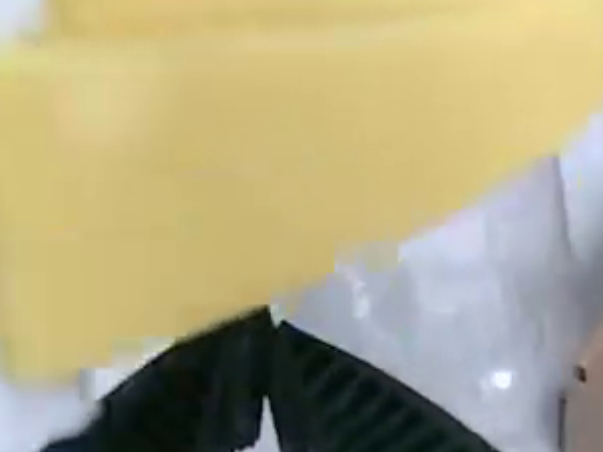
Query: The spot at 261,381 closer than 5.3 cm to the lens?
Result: no
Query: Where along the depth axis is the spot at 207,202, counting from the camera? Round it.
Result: about 8 cm
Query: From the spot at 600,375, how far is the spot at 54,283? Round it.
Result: about 19 cm
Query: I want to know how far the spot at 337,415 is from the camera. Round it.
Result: about 11 cm
